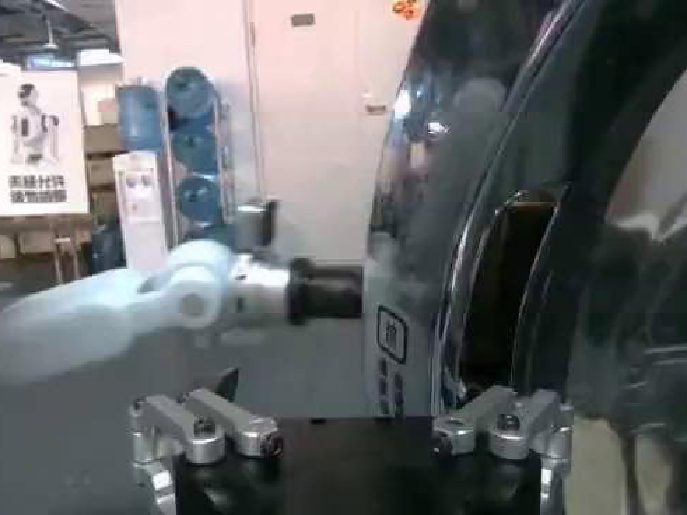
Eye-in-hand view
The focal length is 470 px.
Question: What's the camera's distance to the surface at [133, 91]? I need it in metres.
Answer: roughly 2.551 metres

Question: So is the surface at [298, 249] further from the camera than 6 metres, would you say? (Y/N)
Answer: N

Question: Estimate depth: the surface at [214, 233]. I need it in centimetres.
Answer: roughly 277.9 centimetres

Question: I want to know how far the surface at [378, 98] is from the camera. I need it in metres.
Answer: roughly 2.914 metres

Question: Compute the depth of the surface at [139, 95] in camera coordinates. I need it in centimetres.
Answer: roughly 255.7 centimetres

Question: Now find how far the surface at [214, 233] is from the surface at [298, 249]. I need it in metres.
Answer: roughly 0.579 metres

